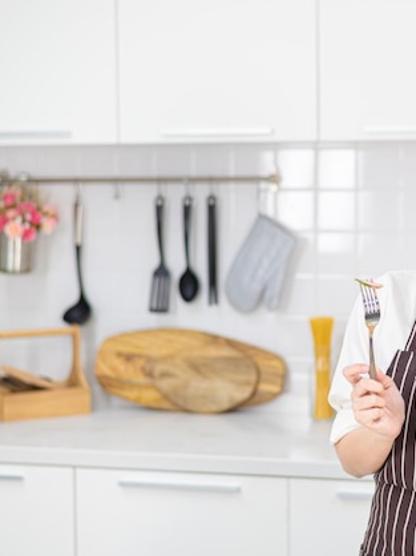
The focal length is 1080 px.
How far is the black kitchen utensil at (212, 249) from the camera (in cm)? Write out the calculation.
Endpoints: (211, 193), (213, 305)
Physical size ≈ 33.6 cm
Size in the image = sqrt((213 - 211)^2 + (305 - 193)^2) = 112 px
Distance from the camera = focal length * physical size / size in the image = 1080 * 33.6 / 112 = 324.0 cm
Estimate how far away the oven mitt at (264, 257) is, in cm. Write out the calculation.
Endpoints: (269, 217), (243, 313)
Physical size ≈ 29.6 cm
Size in the image = sqrt((269 - 243)^2 + (313 - 217)^2) = 99 px
Distance from the camera = focal length * physical size / size in the image = 1080 * 29.6 / 99 = 322.9 cm
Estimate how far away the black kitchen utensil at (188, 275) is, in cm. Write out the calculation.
Endpoints: (189, 195), (188, 303)
Physical size ≈ 32.5 cm
Size in the image = sqrt((189 - 188)^2 + (303 - 195)^2) = 108 px
Distance from the camera = focal length * physical size / size in the image = 1080 * 32.5 / 108 = 325.0 cm
